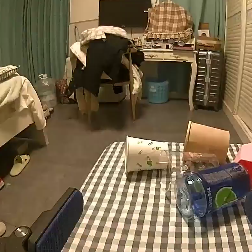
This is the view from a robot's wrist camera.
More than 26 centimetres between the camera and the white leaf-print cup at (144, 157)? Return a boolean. True
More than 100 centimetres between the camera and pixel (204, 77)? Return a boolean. True
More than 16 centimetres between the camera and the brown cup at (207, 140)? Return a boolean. True
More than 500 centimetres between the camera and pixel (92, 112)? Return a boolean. False
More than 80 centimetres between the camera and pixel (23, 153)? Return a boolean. True
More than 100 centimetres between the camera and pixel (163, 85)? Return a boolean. True
